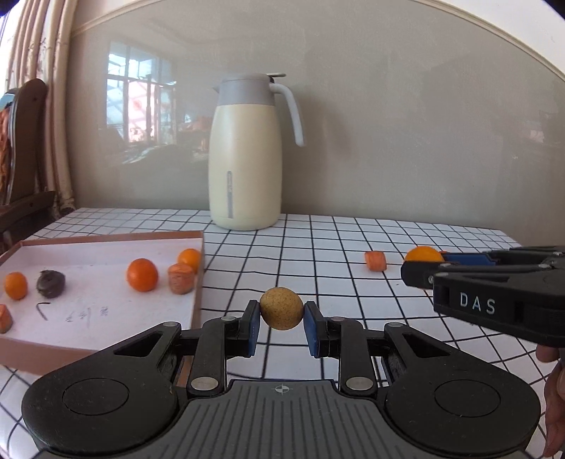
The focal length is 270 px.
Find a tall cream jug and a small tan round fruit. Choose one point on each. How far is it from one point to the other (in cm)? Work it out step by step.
Tall cream jug: pixel (246, 147), depth ≈ 40.6 cm
Small tan round fruit: pixel (281, 308), depth ≈ 14.3 cm
Difference across the image ≈ 20.0 cm
Depth difference = 40.6 - 14.3 = 26.3 cm
Total distance = √(difference across the image² + depth difference²) = √(20.0² + 26.3²) = 33.0 cm
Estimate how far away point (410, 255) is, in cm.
18.9
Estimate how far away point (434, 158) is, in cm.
51.6
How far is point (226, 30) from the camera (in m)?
0.432
